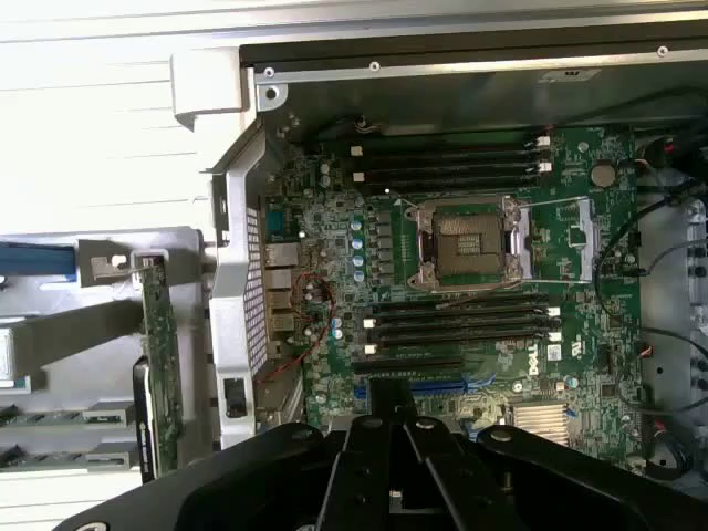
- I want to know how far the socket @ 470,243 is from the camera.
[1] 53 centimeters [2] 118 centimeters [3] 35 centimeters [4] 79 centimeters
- [3]
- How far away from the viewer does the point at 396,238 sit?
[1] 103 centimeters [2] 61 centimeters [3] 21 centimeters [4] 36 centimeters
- [4]
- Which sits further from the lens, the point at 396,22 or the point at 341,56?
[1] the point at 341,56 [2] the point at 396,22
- [2]
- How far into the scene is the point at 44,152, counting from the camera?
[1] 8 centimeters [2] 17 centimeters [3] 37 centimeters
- [3]
